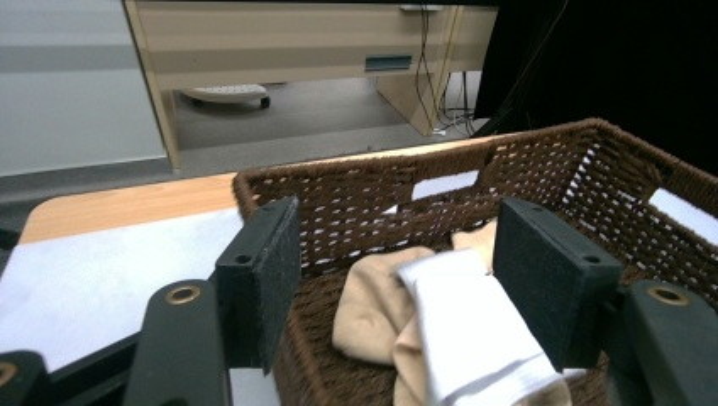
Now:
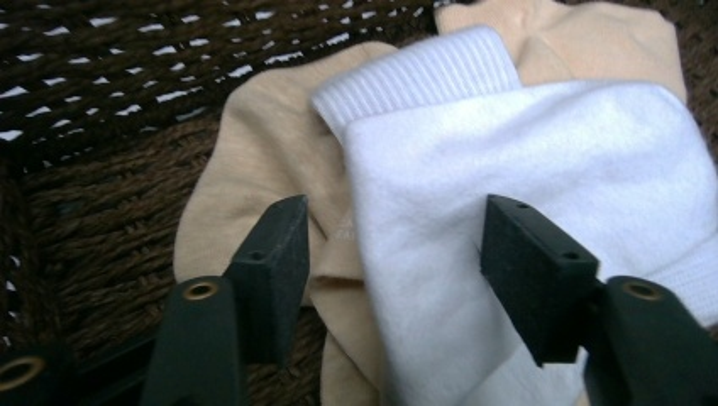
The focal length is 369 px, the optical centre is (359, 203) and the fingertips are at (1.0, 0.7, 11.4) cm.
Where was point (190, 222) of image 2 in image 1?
[339, 318]
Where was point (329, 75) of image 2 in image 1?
[399, 260]
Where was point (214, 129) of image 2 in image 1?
[341, 279]
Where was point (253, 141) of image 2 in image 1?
[363, 286]
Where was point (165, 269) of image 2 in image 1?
[319, 341]
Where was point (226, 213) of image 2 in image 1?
[353, 316]
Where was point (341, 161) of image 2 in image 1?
[408, 298]
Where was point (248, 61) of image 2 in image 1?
[358, 249]
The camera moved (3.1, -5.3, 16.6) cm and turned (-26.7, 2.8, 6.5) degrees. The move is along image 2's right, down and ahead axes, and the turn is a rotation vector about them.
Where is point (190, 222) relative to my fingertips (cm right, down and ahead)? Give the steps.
Match in image 1: (339, 318)
Lens distortion: small
With the camera's turn undone = (339, 318) rotated by (26.7, -2.8, -6.5) degrees = (325, 145)
Disparity in x = 325 - 190 = 135 px
Pixels from centre = 325 - 359 = -34 px
Depth = (focal length · move right - pixels from centre · move ahead) / disparity = (369 · 3.1 - (-34) · 16.6) / 135 = (1143.9 - (-564.4)) / 135 = 1708.3 / 135 = 12.7 cm
Right of the camera = (x - centre x) · depth / focal length = (190 - 359) · 12.7 / 369 = -5.8 cm
Down from the camera = (y - centre y) · depth / focal length = (222 - 203) · 12.7 / 369 = 0.7 cm
Offset = (right, down, depth) - fingertips = (-5.8, 0.7, 12.7) - (1.0, 0.7, 11.4) = (-6.8, 0.0, 1.3) cm
Is that point where the fingertips would close? no
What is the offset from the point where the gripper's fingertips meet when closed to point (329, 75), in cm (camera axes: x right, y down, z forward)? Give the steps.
Match in image 1: (399, 260)
Lens distortion: small
With the camera's turn undone = (399, 260) rotated by (26.7, -2.8, -6.5) degrees = (378, 80)
Disparity in x = 378 - 329 = 49 px
Pixels from centre = 378 - 359 = 19 px
Depth = (focal length · move right - pixels from centre · move ahead) / disparity = (369 · 3.1 - 19 · 16.6) / 49 = (1143.9 - 315.4) / 49 = 828.5 / 49 = 16.9 cm
Right of the camera = (x - centre x) · depth / focal length = (329 - 359) · 16.9 / 369 = -1.4 cm
Down from the camera = (y - centre y) · depth / focal length = (75 - 203) · 16.9 / 369 = -5.9 cm
Offset = (right, down, depth) - fingertips = (-1.4, -5.9, 16.9) - (1.0, 0.7, 11.4) = (-2.4, -6.6, 5.5) cm
Is that point where the fingertips would close? no
